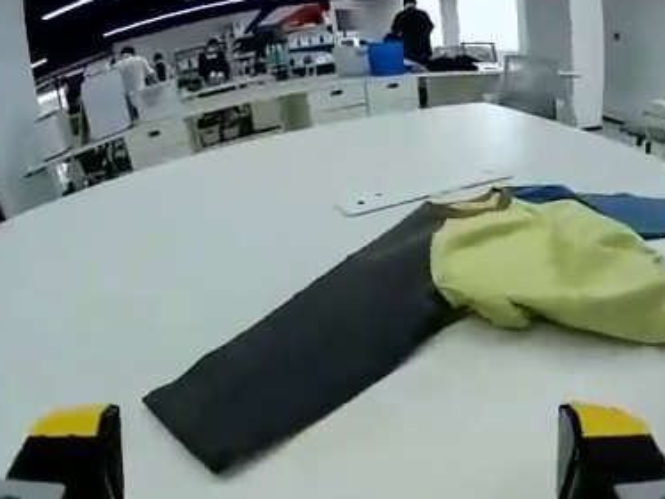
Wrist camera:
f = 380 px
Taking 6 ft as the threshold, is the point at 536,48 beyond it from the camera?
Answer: Yes.
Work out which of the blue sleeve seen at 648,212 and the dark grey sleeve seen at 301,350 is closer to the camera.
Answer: dark grey sleeve
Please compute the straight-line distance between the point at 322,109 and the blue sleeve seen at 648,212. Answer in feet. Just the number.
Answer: 7.0
